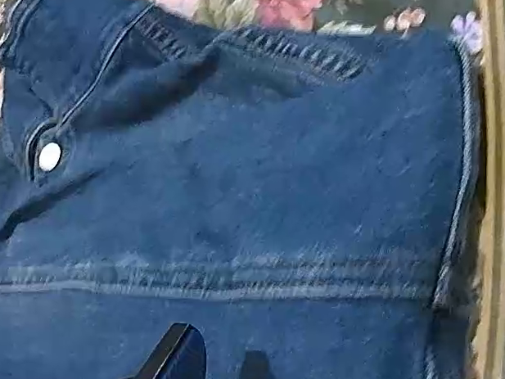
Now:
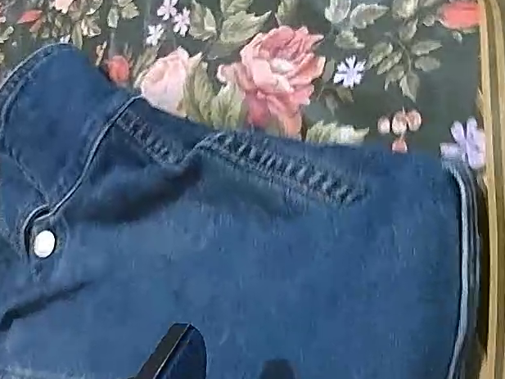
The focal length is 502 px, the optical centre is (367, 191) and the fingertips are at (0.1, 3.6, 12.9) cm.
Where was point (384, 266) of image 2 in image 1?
[395, 119]
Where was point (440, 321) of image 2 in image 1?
[446, 166]
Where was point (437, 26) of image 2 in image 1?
out of view
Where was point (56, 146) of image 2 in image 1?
[71, 54]
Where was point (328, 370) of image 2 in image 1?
[341, 211]
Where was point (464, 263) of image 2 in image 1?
[466, 119]
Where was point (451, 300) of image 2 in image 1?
[455, 149]
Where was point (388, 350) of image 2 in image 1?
[398, 191]
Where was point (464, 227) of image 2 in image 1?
[466, 89]
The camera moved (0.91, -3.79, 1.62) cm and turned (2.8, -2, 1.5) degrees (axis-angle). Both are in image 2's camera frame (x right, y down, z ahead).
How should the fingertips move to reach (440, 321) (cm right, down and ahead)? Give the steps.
Match in image 1: (446, 166)
Lens distortion: small
Corrected for the turn = (446, 166) rotated by (-2.8, 2, -1.5) degrees = (464, 188)
Disparity in y = 188 - 321 = -133 px
Pixels from centre = 188 - 191 = -3 px
Depth = (focal length * move down - pixels from centre * move ahead) / disparity = (502 * (-3.79) - (-3) * 1.62) / (-133) = (-1902.58 - (-4.86)) / (-133) = -1897.72 / (-133) = 14.3 cm
Right of the camera ~ 2.2 cm
Down from the camera ~ 3.8 cm
From the fingertips = (right, down, depth) - fingertips = (2.2, 3.8, 14.3) - (0.1, 3.6, 12.9) = (2.1, 0.2, 1.4) cm
Between the fingers? maybe
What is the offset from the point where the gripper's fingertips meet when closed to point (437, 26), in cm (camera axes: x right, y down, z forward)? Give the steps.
Match in image 1: out of view, so can't triangulate
Depth by eye ~ 19.8 cm
Right of the camera ~ 2.9 cm
Down from the camera ~ -6.8 cm
From the fingertips = (right, down, depth) - fingertips = (2.9, -6.8, 19.8) - (0.1, 3.6, 12.9) = (2.8, -10.4, 6.9) cm
Between the fingers? no
